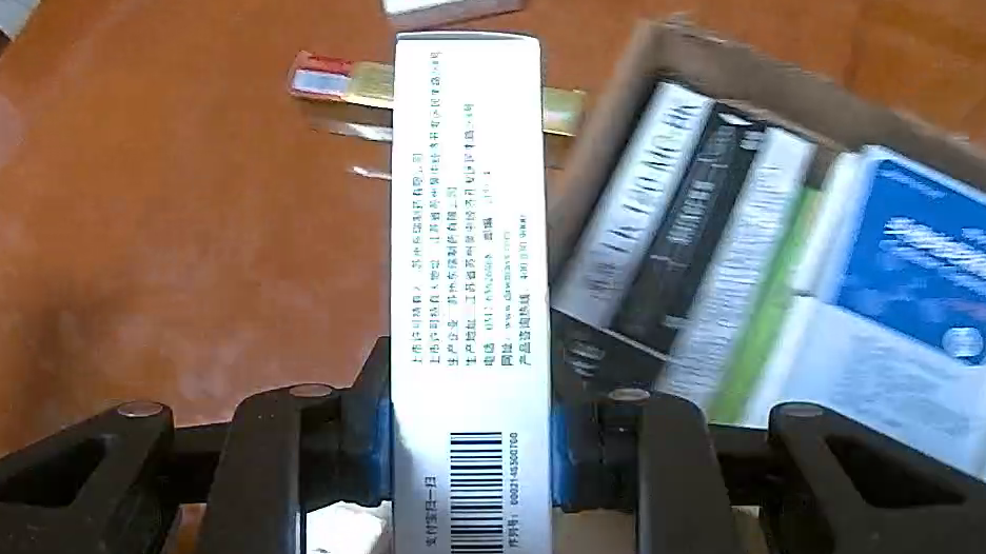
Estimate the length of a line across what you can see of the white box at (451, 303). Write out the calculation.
Real size: about 2.1 cm
Edge pixels: (391, 303), (548, 303)
Size in pixels = 548 - 391 = 157 px
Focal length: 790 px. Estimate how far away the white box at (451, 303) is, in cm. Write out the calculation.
Depth = focal length * real size / size in pixels = 790 * 2.1 / 157 = 10.6 cm
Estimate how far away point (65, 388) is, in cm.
34.5
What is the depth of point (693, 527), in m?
0.07
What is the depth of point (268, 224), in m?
0.38
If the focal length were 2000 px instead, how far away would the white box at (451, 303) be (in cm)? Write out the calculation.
Depth = focal length * real size / size in pixels = 2000 * 2.1 / 157 = 26.8 cm
